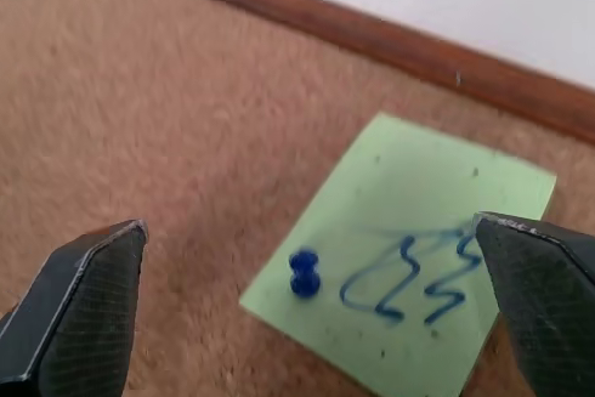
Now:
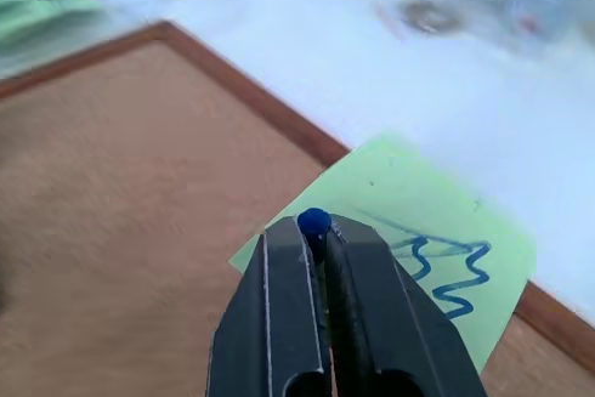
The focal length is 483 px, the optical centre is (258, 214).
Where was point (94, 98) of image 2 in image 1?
out of view
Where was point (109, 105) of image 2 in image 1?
out of view
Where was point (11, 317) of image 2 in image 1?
out of view
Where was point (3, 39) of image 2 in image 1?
out of view
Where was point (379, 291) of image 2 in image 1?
on the gripper
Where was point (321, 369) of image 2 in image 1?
on the gripper
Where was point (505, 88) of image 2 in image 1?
out of view
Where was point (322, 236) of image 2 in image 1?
on the gripper
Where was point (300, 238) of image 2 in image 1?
on the gripper
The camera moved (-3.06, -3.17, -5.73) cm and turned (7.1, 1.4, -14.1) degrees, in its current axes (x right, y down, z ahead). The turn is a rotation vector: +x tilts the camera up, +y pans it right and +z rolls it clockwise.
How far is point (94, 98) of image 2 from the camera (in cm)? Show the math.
Same point in image 1: out of view, so can't triangulate
Depth ~ 29.5 cm
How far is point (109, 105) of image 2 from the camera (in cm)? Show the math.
Same point in image 1: out of view, so can't triangulate
Depth ~ 29.0 cm
